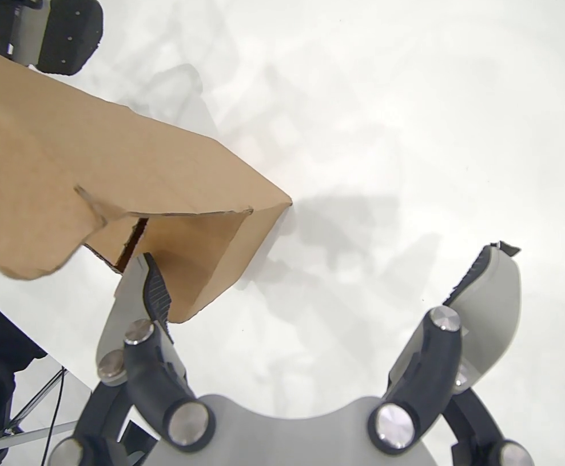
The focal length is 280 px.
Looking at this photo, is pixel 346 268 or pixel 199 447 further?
pixel 346 268

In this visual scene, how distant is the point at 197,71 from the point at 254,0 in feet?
0.21

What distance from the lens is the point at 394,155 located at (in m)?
0.18

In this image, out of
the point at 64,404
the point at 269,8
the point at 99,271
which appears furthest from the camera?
the point at 64,404

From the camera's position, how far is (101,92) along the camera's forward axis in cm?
23.5

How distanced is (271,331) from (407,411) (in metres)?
0.18

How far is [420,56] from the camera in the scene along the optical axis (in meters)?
0.17

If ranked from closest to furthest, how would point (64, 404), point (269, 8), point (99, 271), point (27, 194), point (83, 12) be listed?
point (27, 194) < point (83, 12) < point (269, 8) < point (99, 271) < point (64, 404)

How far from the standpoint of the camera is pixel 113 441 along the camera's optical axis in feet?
0.24

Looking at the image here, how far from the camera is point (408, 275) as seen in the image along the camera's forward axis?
193mm

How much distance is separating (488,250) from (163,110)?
0.24 meters

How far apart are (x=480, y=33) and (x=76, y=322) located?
1.388 feet

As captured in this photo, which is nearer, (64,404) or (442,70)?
(442,70)

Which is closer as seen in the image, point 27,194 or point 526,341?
point 27,194

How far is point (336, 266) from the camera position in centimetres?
20.6

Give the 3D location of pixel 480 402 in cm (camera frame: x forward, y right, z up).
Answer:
(7.7, 6.0, -5.2)

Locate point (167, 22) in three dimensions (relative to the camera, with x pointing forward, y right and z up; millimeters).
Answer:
(210, -89, 161)

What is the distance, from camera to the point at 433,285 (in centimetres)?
18.9

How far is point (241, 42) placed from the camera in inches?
7.80

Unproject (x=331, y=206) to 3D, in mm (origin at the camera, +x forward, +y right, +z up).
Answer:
(200, 33, 19)

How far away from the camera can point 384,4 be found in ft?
0.56

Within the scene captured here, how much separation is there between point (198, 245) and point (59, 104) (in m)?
0.07

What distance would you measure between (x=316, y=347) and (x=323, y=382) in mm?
32
